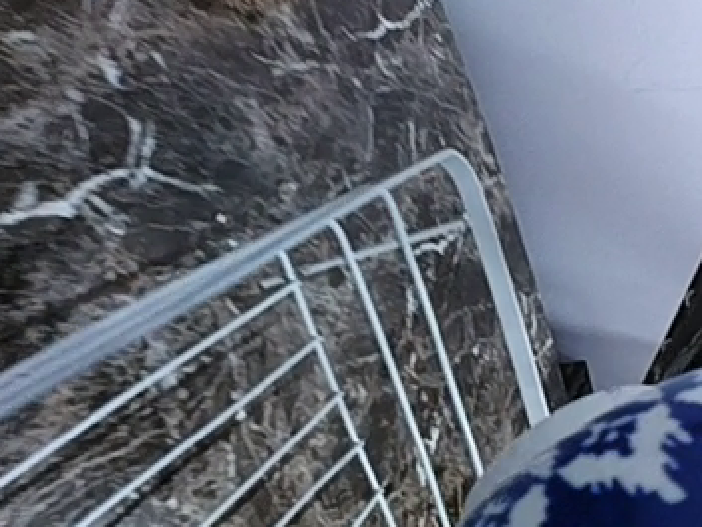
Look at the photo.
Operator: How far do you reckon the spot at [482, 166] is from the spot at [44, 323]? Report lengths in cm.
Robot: 42.7 centimetres.
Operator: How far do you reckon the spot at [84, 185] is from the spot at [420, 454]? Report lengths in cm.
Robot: 26.8 centimetres.
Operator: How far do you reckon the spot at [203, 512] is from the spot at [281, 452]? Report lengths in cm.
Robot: 5.5 centimetres.
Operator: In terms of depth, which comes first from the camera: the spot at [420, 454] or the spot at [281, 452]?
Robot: The spot at [281, 452].
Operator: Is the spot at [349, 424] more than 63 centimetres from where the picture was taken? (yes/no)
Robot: No.
